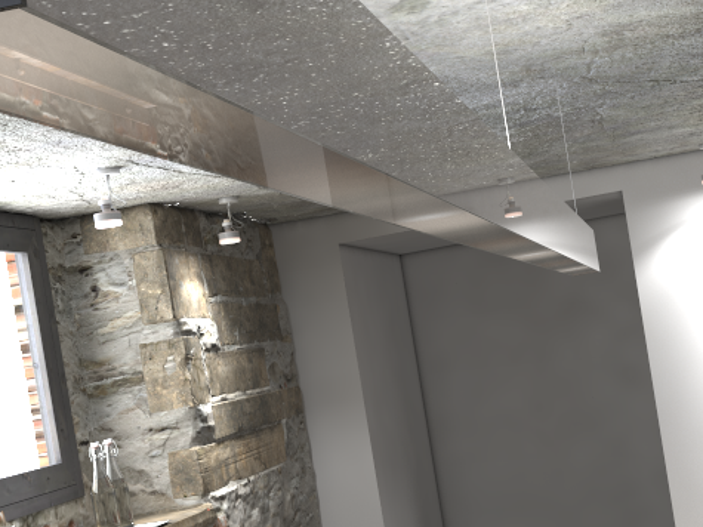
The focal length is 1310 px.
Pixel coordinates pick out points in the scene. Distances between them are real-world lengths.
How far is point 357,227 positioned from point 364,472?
111 cm

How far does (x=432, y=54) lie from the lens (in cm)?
297

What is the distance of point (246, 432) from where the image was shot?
17.0 feet

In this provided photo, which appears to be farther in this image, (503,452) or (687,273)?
(503,452)

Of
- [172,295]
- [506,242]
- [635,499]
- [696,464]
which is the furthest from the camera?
[635,499]

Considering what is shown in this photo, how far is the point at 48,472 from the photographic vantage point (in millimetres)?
4368

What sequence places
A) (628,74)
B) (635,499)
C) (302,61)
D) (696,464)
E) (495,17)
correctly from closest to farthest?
(302,61)
(495,17)
(628,74)
(696,464)
(635,499)

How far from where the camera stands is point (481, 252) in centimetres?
719

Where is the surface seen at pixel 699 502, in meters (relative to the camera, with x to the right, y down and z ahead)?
(1.51, 1.04, 5.56)

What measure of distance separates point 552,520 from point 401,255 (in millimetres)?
1680

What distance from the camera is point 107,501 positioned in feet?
13.2

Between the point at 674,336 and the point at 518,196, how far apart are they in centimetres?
415

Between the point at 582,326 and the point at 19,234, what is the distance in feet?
11.4

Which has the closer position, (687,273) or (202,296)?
(202,296)

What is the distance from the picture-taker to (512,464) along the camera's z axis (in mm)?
7116

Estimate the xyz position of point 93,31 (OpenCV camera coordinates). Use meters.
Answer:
(-0.08, -0.07, 0.43)

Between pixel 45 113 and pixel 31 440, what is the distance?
13.1ft

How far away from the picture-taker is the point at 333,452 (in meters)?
5.95

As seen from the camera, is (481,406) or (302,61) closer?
(302,61)

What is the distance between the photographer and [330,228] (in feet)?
19.6

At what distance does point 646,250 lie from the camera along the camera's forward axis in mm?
5645

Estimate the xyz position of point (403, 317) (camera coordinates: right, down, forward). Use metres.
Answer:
(0.28, 0.29, 7.10)

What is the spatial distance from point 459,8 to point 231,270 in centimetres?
291
